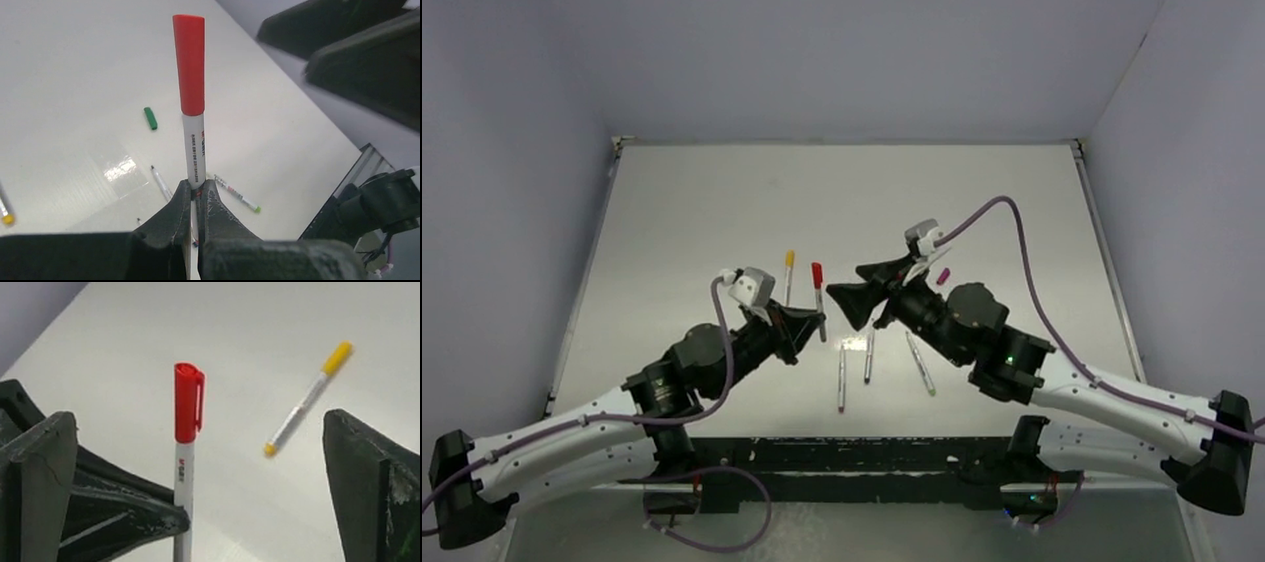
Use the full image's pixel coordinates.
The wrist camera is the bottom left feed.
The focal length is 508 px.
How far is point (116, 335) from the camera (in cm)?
67.9
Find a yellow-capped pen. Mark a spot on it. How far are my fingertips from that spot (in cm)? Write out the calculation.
Where the fingertips would meet: at (199, 421), depth ~ 15.0 cm
Yellow-capped pen: at (311, 394), depth ~ 50.0 cm
Ahead = object depth - fingertip depth = 50.0 - 15.0 = 35.0 cm
Right of the fingertips ~ 10.8 cm
Down from the fingertips ~ 1.1 cm
Straight-line distance = sqrt(ahead**2 + right**2 + down**2) = sqrt(35.0**2 + 10.8**2 + 1.1**2) = 36.6 cm
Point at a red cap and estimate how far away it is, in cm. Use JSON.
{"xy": [188, 400], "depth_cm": 23.5}
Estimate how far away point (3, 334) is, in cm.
74.2
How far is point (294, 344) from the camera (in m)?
0.555
